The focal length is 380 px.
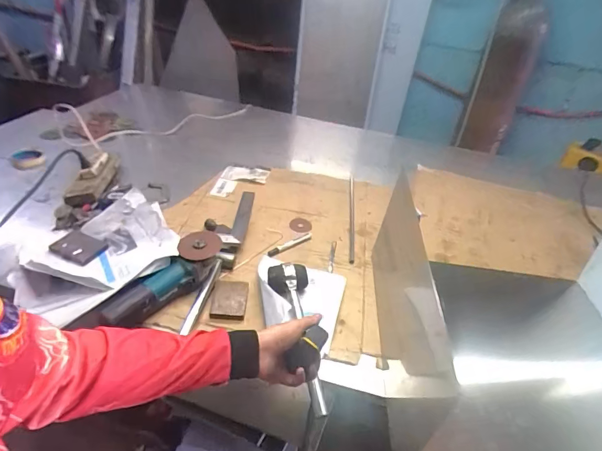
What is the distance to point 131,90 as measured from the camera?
2.16m

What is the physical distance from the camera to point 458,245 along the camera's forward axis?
108.8cm

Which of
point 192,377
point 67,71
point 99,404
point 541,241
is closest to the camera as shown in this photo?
point 99,404

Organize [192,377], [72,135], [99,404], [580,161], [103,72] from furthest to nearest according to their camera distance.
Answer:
[103,72] → [580,161] → [72,135] → [192,377] → [99,404]

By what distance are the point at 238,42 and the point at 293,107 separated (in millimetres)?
612

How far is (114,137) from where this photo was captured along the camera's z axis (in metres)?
1.45

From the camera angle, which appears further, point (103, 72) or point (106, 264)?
point (103, 72)

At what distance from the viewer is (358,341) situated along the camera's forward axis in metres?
0.79

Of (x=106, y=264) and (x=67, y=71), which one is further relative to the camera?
(x=67, y=71)

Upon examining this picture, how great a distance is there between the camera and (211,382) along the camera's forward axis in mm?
486

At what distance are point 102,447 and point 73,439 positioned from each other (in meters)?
0.09

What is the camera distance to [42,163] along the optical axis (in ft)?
3.91

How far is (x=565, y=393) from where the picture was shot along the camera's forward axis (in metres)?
2.02

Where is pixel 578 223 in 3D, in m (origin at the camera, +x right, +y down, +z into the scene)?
(0.849, -0.007, 1.160)

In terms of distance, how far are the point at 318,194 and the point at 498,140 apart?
1.05 m

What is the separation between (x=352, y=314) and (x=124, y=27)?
1980 mm

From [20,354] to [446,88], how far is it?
2205 mm

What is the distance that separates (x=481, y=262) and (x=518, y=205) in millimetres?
376

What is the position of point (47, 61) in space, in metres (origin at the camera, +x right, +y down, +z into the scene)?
(-1.390, -0.900, 2.081)

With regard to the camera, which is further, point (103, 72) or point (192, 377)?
point (103, 72)

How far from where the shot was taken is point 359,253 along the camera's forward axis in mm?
1036

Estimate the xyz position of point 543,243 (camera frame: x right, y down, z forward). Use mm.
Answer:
(693, 52, 1084)

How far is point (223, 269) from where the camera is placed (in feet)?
2.98
